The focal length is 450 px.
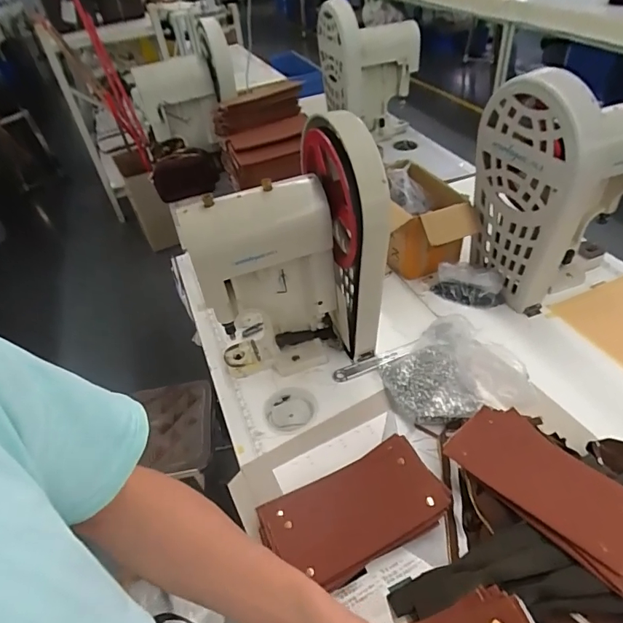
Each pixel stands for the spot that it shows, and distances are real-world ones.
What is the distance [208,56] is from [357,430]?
1.271 metres

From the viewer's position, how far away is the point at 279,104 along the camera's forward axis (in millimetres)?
1306

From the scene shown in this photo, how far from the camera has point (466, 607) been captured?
498mm

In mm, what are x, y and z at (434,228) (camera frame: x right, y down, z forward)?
(295, -197, 1076)

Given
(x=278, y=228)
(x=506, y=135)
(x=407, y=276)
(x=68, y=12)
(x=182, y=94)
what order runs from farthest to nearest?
1. (x=68, y=12)
2. (x=182, y=94)
3. (x=407, y=276)
4. (x=506, y=135)
5. (x=278, y=228)

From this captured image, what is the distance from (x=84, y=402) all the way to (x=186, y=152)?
50.36 inches

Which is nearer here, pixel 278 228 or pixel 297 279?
pixel 278 228

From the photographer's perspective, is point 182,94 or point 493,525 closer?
point 493,525

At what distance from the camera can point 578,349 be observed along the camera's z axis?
0.910 meters

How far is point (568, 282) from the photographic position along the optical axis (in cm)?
103.4

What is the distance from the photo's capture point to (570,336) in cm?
93.0

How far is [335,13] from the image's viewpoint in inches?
52.67

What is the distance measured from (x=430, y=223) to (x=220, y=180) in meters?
0.799

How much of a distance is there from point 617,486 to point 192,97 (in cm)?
141.7

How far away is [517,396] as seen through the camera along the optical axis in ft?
2.465

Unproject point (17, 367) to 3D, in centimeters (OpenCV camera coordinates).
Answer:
(-18.7, 3.6, 28.7)

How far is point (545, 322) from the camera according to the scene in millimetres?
962

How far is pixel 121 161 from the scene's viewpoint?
226.2 cm

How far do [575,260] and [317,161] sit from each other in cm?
65.8

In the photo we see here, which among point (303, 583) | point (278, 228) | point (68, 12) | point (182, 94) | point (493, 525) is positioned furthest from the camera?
point (68, 12)

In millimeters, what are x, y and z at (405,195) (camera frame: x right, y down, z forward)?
(221, -274, 1062)

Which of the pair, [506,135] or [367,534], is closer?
[367,534]

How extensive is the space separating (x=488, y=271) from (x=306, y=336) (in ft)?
1.478
